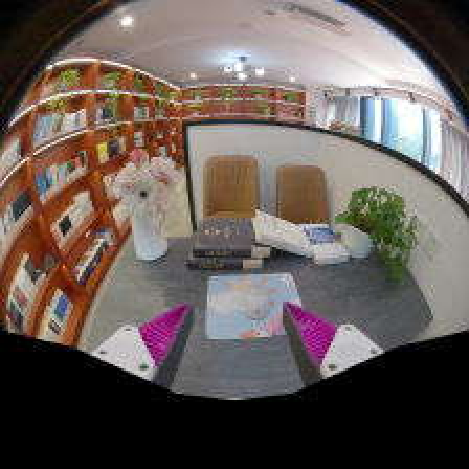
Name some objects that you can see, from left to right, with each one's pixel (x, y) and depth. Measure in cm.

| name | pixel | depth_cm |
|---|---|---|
| pink flower | [137, 155] | 38.6 |
| white flower vase | [149, 241] | 56.7 |
| pink flower | [164, 170] | 42.6 |
| green potted plant | [195, 95] | 343.6 |
| black hardcover book | [218, 237] | 59.3 |
| light blue mouse pad | [225, 319] | 42.3 |
| green potted plant | [227, 95] | 345.4 |
| brown leather chair | [229, 183] | 136.1 |
| white computer mouse | [256, 296] | 46.4 |
| green potted plant | [258, 93] | 339.8 |
| green potted plant | [289, 97] | 337.3 |
| brown leather chair | [300, 189] | 115.7 |
| white flower vase | [356, 241] | 54.7 |

